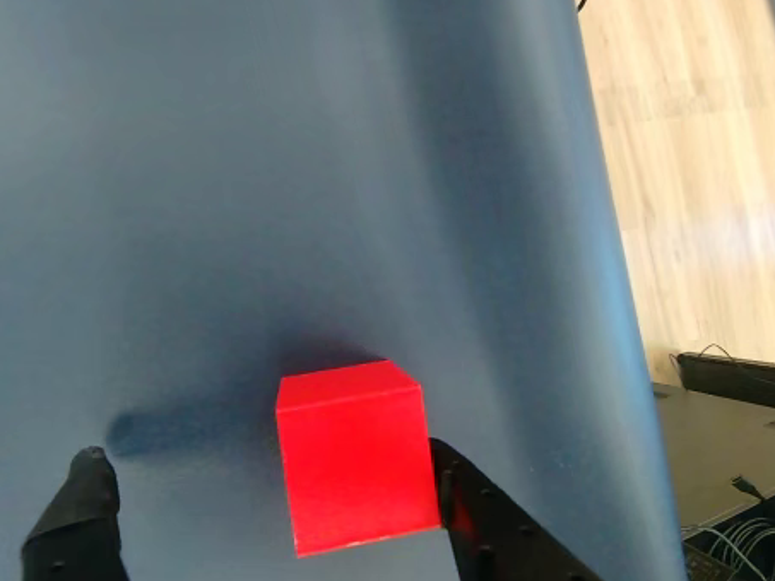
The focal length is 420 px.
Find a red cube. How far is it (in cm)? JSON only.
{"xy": [354, 429], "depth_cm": 10.5}
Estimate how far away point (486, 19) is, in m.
0.145
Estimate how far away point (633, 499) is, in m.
0.162
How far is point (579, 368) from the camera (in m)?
0.156
